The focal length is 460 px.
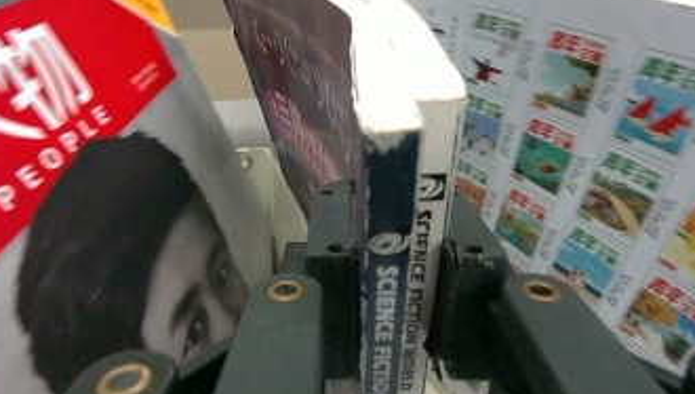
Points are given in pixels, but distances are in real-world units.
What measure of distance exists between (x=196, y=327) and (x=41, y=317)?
69 mm

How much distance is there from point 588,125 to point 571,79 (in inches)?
0.74

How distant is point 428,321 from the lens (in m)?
0.086

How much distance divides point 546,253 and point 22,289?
0.641 ft

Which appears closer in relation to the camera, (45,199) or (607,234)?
(45,199)

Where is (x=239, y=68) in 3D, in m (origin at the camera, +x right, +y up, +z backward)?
(-0.336, 0.400, -1.410)

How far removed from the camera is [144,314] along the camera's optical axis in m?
0.158

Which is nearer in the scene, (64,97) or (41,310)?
(41,310)

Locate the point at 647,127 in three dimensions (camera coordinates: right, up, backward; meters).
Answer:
(0.104, 0.024, -0.155)

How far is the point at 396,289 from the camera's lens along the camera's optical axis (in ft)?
0.239

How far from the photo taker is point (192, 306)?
0.186 meters

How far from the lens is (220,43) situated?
4.408ft

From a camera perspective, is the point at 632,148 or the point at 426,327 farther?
the point at 632,148

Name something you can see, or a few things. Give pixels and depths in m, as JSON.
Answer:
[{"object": "red magazine", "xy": [41, 173], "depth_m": 0.133}, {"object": "science fiction magazine", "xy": [392, 281], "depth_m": 0.072}]

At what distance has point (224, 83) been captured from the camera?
1.423m

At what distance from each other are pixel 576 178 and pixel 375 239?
147 mm

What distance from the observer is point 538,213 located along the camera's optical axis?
20.4cm

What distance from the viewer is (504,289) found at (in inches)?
2.87
